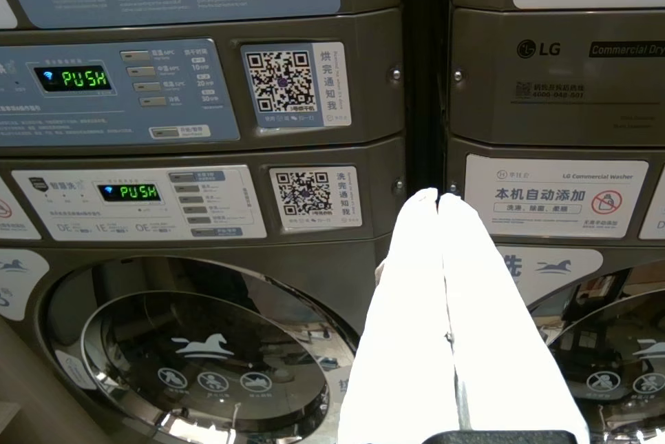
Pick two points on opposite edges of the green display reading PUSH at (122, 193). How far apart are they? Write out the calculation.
Actual span ≈ 7.3 cm
Edge pixels: (100, 193), (158, 193)
Apparent span = 158 − 100 = 58 px
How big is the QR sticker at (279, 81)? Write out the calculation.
Actual span ≈ 6.4 cm
Edge pixels: (251, 84), (313, 79)
Apparent span = √((313 − 251)² + (84 − 79)²) = 62 px
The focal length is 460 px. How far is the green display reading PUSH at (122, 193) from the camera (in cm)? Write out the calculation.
Distance from the camera = focal length × actual span ÷ apparent span = 460 × 7.3 ÷ 58 = 57.9 cm
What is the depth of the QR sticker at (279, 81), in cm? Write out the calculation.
Distance from the camera = focal length × actual span ÷ apparent span = 460 × 6.4 ÷ 62 = 47.5 cm
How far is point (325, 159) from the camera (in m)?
0.520
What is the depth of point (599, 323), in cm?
67.9
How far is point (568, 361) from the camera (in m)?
0.742
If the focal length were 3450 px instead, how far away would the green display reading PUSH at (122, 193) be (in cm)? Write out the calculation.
Distance from the camera = focal length × actual span ÷ apparent span = 3450 × 7.3 ÷ 58 = 434.2 cm
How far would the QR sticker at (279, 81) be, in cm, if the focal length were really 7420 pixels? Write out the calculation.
Distance from the camera = focal length × actual span ÷ apparent span = 7420 × 6.4 ÷ 62 = 765.9 cm
